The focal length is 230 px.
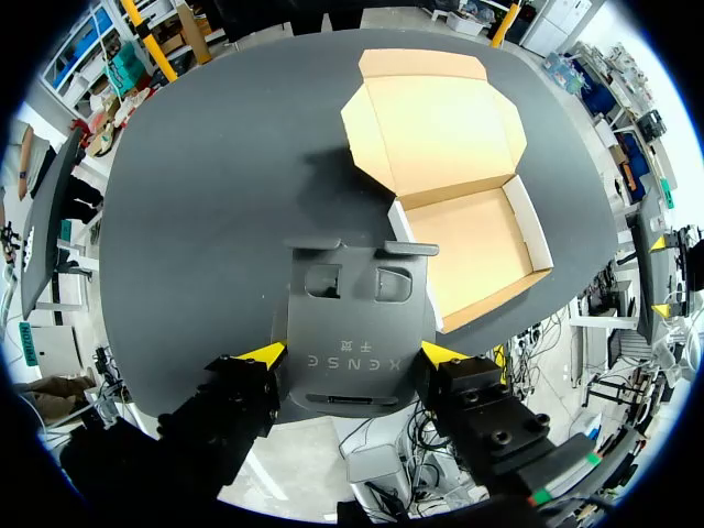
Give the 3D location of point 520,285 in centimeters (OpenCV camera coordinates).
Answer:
(21.2, 3.4, 23.9)

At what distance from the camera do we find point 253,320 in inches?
9.53

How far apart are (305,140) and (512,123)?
0.955ft

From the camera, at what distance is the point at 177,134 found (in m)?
0.274

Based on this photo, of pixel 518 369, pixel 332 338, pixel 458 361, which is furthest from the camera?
pixel 518 369

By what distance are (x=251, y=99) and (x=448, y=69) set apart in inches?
11.82

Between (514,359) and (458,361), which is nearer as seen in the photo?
(458,361)

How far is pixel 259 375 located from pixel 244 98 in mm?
407

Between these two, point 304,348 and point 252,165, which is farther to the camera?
point 252,165

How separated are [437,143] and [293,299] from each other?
0.726 ft

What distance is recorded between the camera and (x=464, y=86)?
0.207m

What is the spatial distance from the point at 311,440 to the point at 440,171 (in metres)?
1.237

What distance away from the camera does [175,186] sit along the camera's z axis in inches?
10.24

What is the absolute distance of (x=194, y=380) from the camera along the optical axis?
0.734 feet

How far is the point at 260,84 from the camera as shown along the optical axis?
11.64 inches

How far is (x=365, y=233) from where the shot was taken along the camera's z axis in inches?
10.38

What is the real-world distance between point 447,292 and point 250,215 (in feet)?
0.828

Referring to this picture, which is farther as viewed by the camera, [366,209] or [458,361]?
[366,209]

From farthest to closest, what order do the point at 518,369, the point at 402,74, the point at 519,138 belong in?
the point at 518,369, the point at 519,138, the point at 402,74

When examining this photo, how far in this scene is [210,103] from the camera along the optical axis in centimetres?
28.6

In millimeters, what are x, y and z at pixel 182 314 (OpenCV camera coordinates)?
(-223, 72, 236)

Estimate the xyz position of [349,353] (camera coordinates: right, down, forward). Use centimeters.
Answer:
(-0.2, 4.0, 9.3)

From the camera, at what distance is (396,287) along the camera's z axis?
0.098 meters
